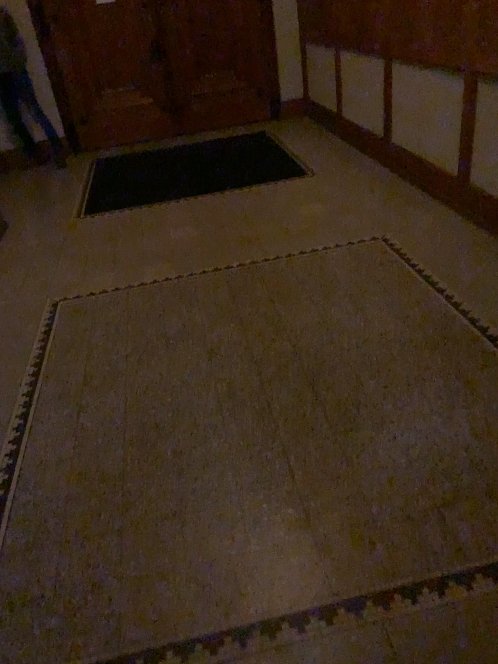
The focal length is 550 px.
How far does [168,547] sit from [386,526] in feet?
2.24

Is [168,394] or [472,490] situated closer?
[472,490]

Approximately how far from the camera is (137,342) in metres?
2.81

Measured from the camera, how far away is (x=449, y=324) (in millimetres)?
2584

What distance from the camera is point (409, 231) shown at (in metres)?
3.56

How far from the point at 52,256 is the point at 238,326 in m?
1.88

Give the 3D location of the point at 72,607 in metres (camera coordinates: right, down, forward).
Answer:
(-0.51, 0.82, 1.60)

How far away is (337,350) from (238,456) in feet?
2.51

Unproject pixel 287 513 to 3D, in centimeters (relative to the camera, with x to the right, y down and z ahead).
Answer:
(13, 61, 178)

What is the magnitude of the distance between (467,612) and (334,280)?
196cm

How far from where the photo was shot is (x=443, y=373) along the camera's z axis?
2.28m

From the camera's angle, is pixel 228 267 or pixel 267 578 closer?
pixel 267 578

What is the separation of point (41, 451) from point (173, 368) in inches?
26.6

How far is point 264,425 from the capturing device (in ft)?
7.07

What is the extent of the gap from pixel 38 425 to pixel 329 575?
140 centimetres

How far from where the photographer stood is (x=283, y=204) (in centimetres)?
429

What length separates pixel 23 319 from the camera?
10.5 ft

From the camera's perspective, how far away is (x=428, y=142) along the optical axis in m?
3.94

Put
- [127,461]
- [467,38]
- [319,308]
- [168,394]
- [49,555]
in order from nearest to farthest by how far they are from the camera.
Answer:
[49,555] < [127,461] < [168,394] < [319,308] < [467,38]

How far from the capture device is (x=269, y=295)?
3049mm

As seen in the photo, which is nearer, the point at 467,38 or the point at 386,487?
the point at 386,487

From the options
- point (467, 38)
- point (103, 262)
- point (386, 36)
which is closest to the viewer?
point (467, 38)

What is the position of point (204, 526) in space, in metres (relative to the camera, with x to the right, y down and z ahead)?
(-0.14, 0.65, 1.78)
